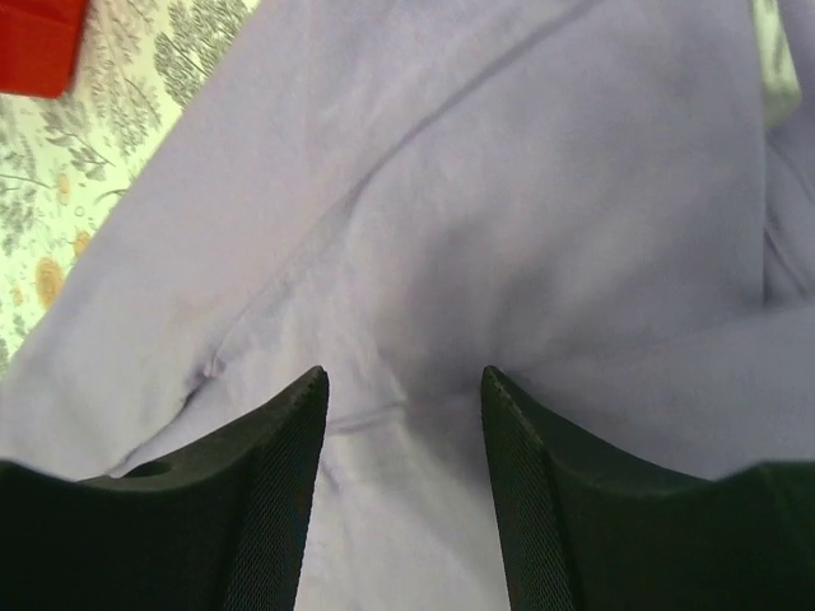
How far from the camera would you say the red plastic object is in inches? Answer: 9.1
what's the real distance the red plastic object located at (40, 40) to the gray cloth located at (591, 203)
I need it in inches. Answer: 10.2
